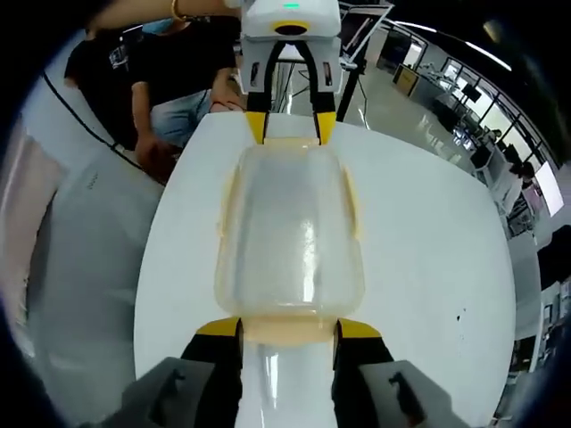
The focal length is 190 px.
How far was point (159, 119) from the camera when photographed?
59.9 centimetres

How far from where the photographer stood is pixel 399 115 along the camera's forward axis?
86.81 inches

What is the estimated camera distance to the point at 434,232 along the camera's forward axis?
0.313m

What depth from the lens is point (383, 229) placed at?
0.296 m

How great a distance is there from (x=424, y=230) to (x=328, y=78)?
332 mm

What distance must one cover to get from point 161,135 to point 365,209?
2.754 feet

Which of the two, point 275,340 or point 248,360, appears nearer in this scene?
point 275,340

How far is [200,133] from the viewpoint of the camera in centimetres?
36.0

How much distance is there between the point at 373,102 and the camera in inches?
88.38

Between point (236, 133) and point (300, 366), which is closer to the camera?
point (300, 366)

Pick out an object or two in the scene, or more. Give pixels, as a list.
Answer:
- person (169,71)

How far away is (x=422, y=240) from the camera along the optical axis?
299mm

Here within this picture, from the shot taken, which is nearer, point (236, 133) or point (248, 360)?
point (248, 360)

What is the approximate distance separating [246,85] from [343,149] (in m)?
0.283

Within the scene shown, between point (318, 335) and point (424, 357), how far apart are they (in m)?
0.281

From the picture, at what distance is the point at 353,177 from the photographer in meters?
0.339

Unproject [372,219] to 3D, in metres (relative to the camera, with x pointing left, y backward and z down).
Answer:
(-0.147, -0.302, -0.017)

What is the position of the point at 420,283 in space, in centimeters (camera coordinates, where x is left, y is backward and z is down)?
(-23.5, -26.1, 9.4)
